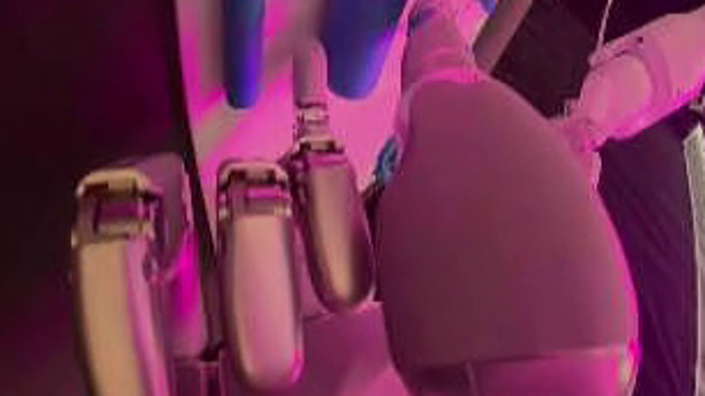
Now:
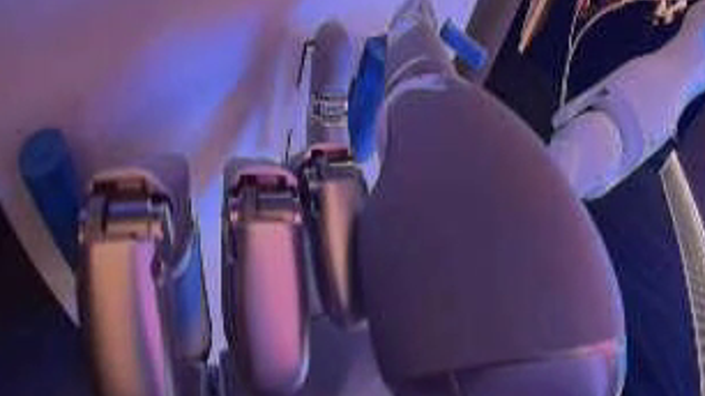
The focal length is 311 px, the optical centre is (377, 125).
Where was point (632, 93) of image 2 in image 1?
[666, 45]
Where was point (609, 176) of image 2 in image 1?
[637, 118]
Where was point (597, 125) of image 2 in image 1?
[631, 69]
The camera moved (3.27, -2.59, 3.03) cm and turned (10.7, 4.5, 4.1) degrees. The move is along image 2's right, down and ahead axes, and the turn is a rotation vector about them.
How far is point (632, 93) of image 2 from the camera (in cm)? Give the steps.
In image 1: (666, 45)
Lens distortion: too large to triangulate
Depth: about 32.7 cm
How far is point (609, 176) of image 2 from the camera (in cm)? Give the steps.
In image 1: (637, 118)
Lens distortion: too large to triangulate
Depth: about 32.6 cm
